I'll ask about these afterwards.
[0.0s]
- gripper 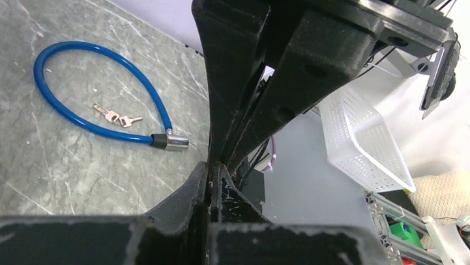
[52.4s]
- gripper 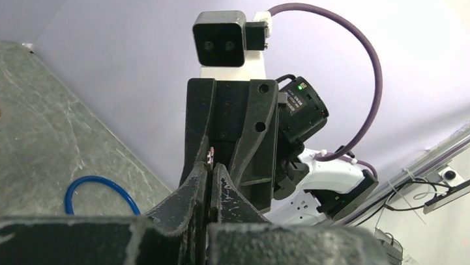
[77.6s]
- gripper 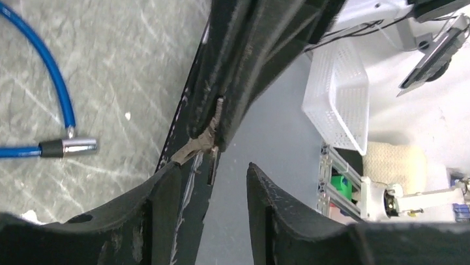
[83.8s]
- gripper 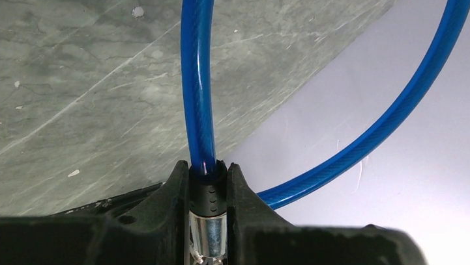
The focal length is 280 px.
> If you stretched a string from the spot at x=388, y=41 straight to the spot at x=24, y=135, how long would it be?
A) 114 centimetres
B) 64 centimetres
B
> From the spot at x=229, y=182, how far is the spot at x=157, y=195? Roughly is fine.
3 centimetres
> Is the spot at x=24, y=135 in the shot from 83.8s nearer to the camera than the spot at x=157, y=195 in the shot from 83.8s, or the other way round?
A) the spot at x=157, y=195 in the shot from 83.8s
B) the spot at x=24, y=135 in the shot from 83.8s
A
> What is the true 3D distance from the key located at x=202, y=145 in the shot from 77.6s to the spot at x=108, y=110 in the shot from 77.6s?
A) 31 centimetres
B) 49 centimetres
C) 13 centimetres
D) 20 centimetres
A
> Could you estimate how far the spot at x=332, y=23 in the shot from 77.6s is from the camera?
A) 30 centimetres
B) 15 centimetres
B
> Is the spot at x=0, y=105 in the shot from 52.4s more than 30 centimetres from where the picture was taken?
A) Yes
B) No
A
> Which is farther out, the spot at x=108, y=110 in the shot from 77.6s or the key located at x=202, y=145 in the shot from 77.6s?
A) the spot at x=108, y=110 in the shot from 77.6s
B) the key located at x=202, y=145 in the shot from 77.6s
A
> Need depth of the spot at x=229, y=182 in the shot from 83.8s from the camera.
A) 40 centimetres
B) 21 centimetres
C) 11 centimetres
C
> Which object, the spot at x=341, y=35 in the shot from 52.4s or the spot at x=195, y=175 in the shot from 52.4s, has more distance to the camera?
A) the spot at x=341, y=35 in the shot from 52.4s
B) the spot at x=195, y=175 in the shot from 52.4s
A
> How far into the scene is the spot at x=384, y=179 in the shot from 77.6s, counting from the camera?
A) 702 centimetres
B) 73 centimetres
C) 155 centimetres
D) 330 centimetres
C
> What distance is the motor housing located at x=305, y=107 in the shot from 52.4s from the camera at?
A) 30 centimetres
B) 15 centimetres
A
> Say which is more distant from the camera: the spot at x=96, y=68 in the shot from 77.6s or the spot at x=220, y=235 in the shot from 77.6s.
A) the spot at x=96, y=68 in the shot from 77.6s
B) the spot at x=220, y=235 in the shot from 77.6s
B
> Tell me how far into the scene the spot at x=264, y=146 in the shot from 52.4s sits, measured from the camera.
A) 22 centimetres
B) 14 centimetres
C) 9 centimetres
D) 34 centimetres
A
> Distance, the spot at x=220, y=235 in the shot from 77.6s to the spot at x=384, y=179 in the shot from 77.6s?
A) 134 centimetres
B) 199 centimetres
A
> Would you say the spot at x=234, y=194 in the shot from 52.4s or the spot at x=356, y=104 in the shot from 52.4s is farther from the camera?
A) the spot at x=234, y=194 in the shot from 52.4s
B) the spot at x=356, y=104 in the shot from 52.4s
B
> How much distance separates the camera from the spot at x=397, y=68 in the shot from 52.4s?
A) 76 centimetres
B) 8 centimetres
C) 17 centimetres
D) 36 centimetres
A
